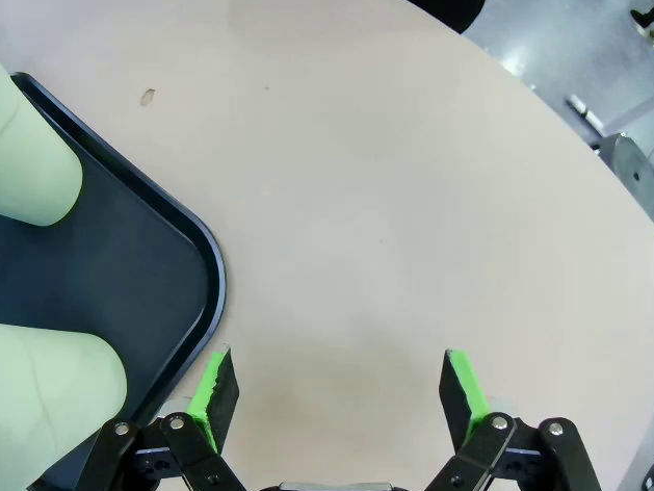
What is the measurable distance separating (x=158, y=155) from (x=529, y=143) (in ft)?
0.895

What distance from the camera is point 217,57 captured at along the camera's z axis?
9.70 inches

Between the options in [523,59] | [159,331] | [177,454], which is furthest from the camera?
[523,59]

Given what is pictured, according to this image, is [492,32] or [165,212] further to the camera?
[492,32]

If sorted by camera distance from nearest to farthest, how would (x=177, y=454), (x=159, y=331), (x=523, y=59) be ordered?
(x=177, y=454) → (x=159, y=331) → (x=523, y=59)

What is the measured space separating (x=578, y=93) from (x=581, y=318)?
56.95 inches

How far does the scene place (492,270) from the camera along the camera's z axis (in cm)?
24.5

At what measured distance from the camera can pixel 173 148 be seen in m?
0.233

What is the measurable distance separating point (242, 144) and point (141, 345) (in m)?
0.142

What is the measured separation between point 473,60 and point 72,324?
1.150ft

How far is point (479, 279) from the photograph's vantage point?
243 mm

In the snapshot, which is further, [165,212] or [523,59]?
[523,59]

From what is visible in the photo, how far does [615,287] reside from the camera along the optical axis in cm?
24.6

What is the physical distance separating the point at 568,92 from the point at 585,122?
0.140 m

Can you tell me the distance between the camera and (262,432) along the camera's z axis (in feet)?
0.700

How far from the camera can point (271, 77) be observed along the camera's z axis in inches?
9.69

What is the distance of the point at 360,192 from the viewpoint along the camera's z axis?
240 mm

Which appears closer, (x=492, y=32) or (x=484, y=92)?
(x=484, y=92)

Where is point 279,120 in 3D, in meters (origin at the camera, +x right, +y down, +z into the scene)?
(-0.032, -0.084, 0.242)

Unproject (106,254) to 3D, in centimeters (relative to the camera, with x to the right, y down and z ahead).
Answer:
(-13.8, 0.5, 21.0)

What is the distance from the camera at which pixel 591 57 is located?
4.105 ft

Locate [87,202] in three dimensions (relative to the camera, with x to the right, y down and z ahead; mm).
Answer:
(-157, -30, 214)

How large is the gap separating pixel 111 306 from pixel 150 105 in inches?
5.55
